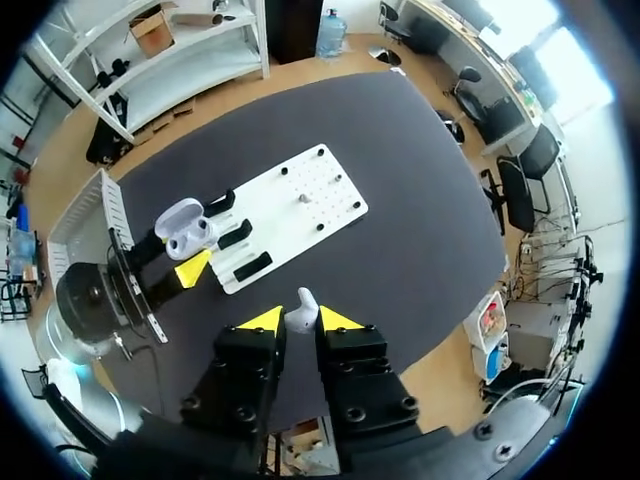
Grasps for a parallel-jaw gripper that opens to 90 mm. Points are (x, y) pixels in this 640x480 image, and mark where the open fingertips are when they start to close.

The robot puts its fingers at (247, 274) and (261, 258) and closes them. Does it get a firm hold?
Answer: No

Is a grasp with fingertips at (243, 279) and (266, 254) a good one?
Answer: No

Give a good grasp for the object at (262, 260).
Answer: [[248, 256], [261, 277]]

